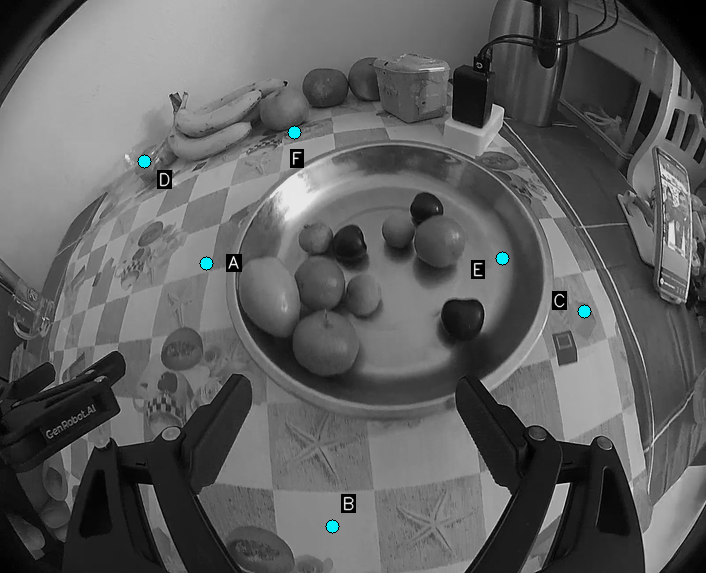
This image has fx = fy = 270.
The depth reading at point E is 7 in.
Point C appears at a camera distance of 6 in.
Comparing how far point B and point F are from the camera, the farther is point F.
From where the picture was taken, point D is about 12 in away.
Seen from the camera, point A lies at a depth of 9 in.
